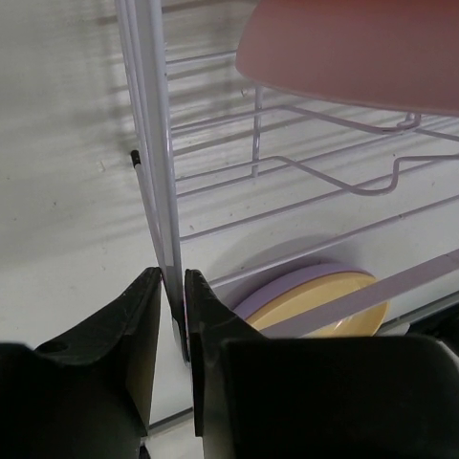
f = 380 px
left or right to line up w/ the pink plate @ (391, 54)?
Right!
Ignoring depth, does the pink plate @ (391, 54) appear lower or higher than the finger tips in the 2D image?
In the 2D image, the pink plate @ (391, 54) appears higher than the finger tips.
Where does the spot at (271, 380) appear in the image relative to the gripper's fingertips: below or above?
The spot at (271, 380) appears below the gripper's fingertips in the image.
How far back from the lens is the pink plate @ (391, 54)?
It's 70 mm away.
